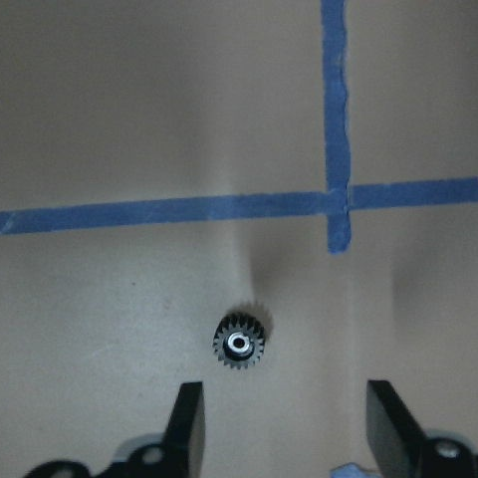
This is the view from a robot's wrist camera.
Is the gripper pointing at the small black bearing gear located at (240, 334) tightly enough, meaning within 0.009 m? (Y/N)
N

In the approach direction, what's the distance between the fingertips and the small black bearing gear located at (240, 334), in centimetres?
3.7 cm

